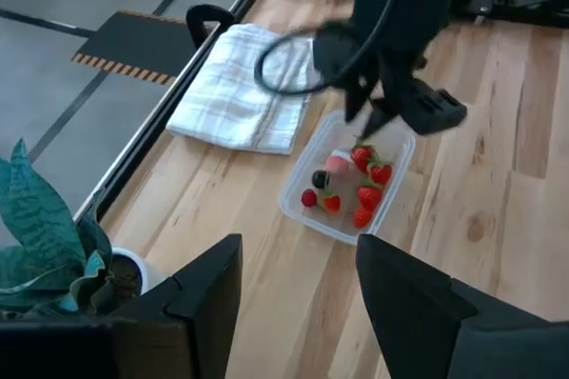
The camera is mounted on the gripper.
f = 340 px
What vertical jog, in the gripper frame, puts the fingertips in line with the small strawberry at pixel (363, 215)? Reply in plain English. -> The up/down move of the end effector in its own frame that lines it up with the small strawberry at pixel (363, 215) is 11.6 cm down.
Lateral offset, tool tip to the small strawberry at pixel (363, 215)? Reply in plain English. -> The off-center distance of the small strawberry at pixel (363, 215) from the gripper centerline is 9.7 cm to the right.
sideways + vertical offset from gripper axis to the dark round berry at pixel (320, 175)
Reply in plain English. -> The in-plane displacement from the gripper axis to the dark round berry at pixel (320, 175) amounts to 5.0 cm to the right and 8.1 cm down.
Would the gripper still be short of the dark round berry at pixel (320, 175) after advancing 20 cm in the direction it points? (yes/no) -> Yes.
